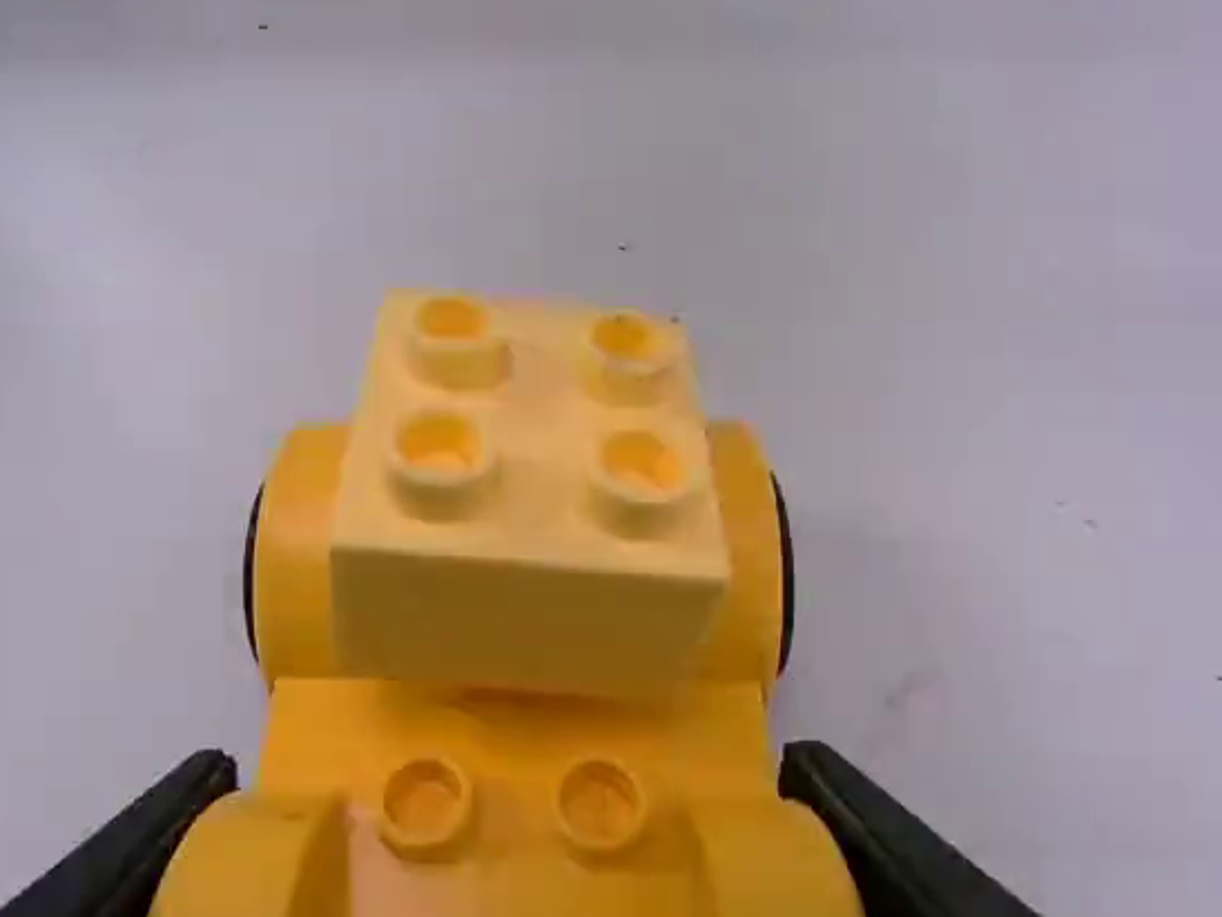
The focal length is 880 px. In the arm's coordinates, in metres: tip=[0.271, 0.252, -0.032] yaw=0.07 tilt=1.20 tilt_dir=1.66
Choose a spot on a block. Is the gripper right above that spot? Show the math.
Block: pixel (525, 523)
Where the gripper would land: (517, 797)
Gap right in the image ≈ 0.002 m
Gap up in the image ≈ 0.007 m
Image right, in the arm's axes = (cos(yaw), sin(yaw)) = (cos(0.07), sin(0.07)) = (0.998, 0.070)
Image up, in the arm's axes = (-sin(yaw), cos(yaw)) = (-0.070, 0.998)
Move = gap right · image right + gap up · image up = 0.002 · (0.998, 0.070) + 0.007 · (-0.070, 0.998) = (0.002, 0.007) m
New position = tip + move = (0.271, 0.252) + (0.002, 0.007) = (0.273, 0.259) m
Distance to move = √(0.002² + 0.007²) = 0.007 m
Lined up (within 0.02 m)? 0.007 < 0.02, so yes
